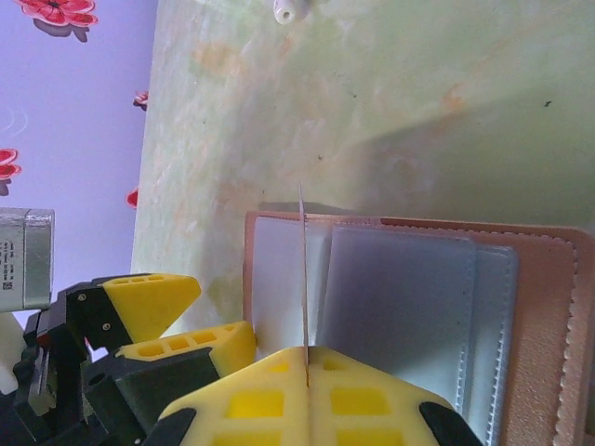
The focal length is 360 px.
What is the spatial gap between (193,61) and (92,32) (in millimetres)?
374

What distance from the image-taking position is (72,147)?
1.929 ft

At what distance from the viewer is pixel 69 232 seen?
58.7cm

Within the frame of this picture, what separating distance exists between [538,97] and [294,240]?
9.9 cm

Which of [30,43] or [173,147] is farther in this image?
[30,43]

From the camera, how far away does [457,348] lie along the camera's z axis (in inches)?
3.49

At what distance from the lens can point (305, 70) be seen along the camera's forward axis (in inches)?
7.06

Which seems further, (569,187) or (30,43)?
(30,43)

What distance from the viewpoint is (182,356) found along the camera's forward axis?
148mm

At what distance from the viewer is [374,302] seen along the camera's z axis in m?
0.11

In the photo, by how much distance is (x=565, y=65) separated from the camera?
8.3 cm

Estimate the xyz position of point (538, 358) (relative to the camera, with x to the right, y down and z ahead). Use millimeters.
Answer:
(51, 29, 77)

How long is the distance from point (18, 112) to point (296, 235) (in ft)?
2.00

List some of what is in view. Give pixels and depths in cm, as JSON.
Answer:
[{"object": "card holder", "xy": [548, 307], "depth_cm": 7.5}]

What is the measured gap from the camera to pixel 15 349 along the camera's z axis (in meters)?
0.17

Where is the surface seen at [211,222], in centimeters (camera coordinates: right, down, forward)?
(-6.6, -0.1, 27.2)

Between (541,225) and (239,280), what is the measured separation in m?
0.17

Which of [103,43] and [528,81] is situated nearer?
[528,81]
